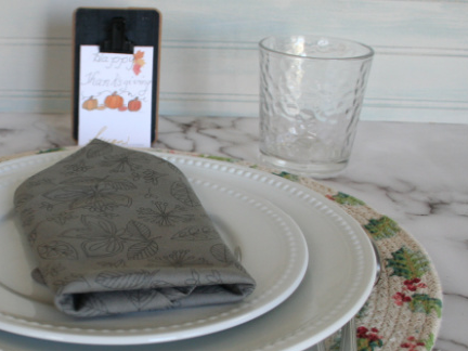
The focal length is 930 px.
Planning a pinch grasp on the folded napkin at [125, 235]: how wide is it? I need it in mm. 92 millimetres
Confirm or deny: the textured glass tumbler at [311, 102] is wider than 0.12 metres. No
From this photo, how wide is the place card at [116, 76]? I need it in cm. 6.7 centimetres
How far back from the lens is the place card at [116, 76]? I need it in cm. 76.0 centimetres
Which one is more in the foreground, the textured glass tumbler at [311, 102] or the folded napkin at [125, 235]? The folded napkin
